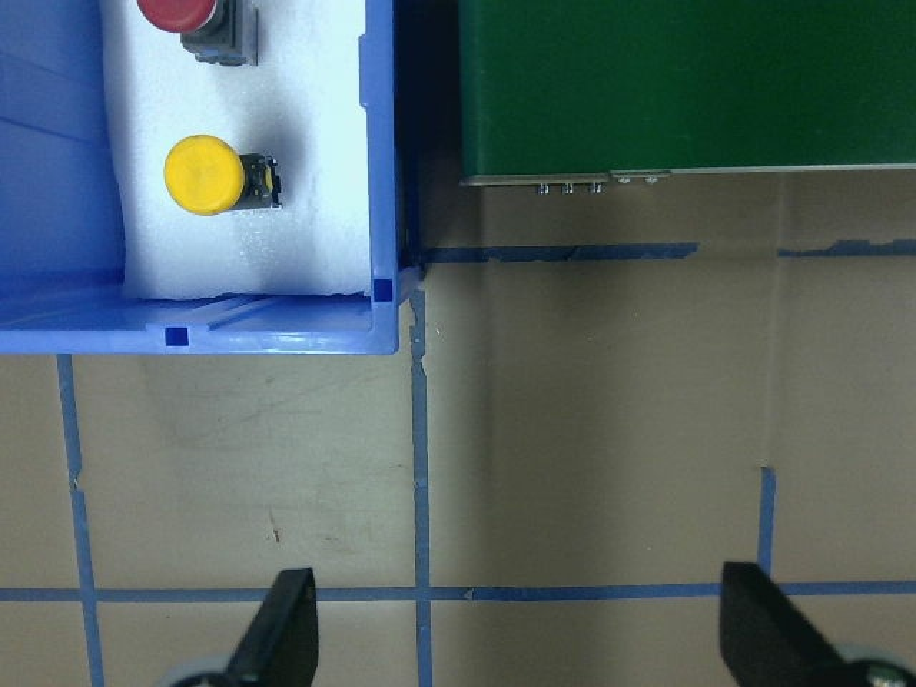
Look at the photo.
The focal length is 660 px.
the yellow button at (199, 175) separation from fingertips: 10.1 inches.
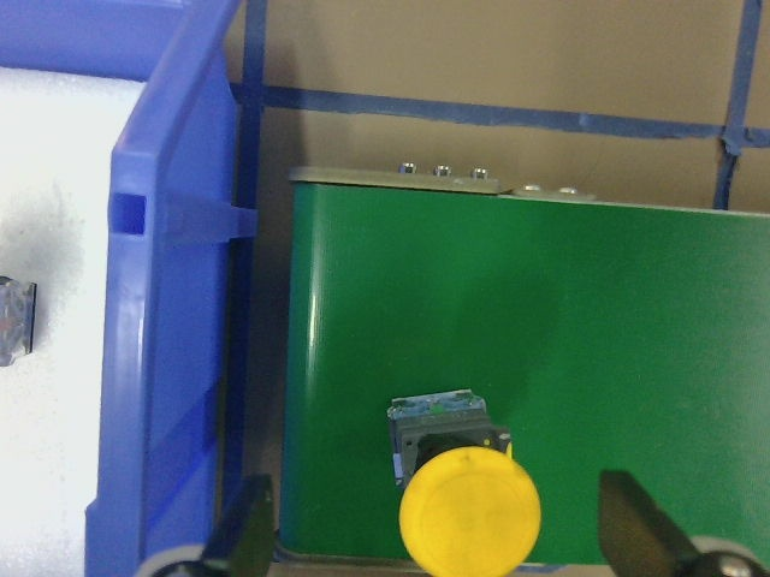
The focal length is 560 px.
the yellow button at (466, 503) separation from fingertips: 0.4 inches.
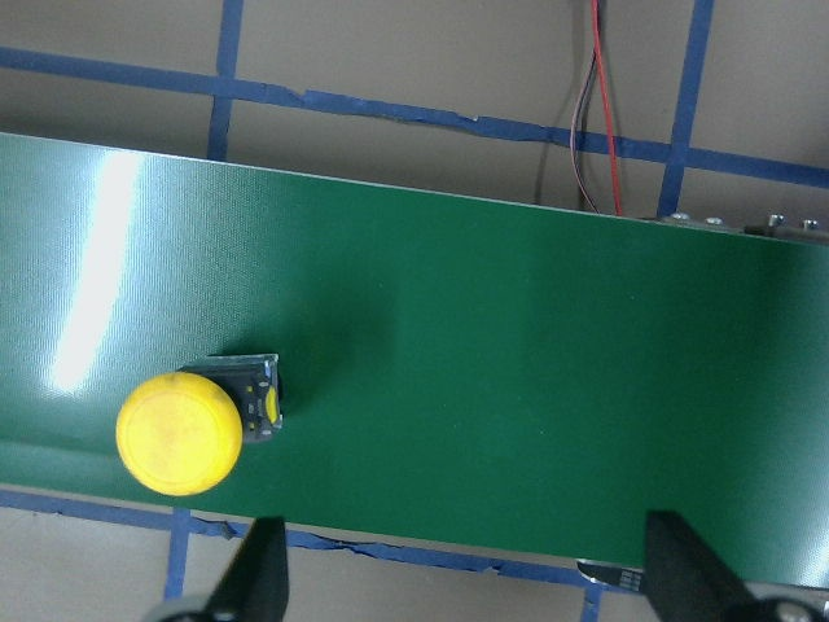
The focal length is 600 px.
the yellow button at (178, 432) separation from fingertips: 4.1 inches.
